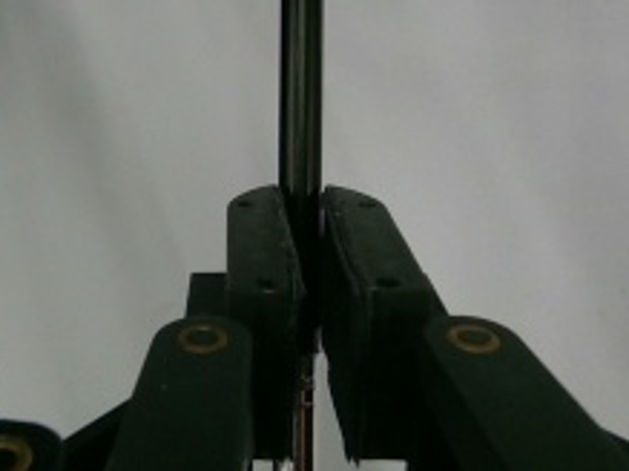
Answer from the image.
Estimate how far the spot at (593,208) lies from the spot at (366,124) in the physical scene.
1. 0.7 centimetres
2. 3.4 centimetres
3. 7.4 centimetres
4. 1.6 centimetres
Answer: 3.
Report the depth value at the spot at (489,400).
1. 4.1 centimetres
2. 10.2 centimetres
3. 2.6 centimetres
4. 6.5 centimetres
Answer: 4.
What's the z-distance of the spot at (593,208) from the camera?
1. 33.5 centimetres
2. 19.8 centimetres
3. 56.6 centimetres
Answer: 2.
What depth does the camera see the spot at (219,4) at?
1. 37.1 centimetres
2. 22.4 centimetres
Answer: 2.
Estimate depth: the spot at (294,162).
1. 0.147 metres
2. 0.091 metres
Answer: 2.
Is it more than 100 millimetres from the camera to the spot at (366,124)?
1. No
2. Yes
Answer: 2.
